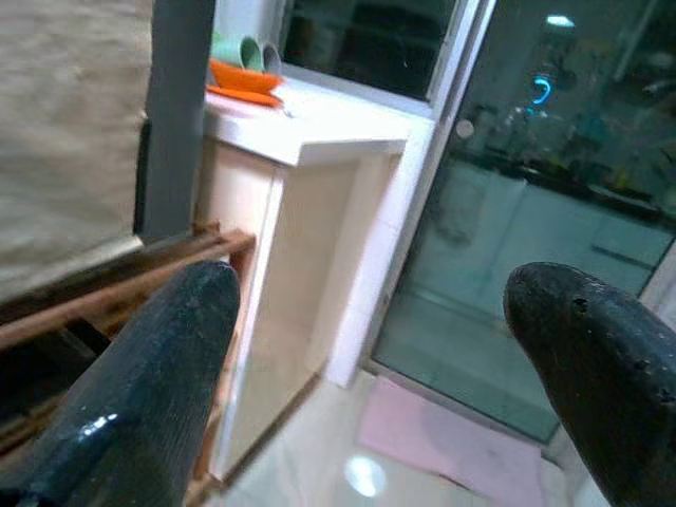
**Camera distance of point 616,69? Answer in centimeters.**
97.8

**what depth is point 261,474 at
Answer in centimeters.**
98.1

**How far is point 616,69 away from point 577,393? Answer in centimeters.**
117.6

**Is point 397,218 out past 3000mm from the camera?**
no

